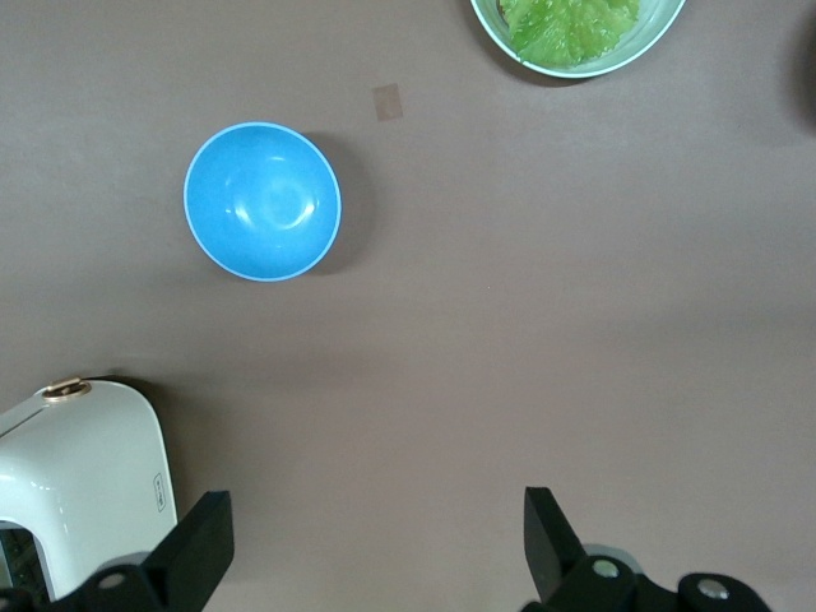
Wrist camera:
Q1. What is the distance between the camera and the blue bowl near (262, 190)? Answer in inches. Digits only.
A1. 18.5

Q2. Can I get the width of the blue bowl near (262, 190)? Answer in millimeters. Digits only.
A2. 136

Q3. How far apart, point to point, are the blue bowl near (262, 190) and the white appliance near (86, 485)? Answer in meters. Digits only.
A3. 0.298

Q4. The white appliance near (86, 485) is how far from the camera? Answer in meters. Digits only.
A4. 0.411

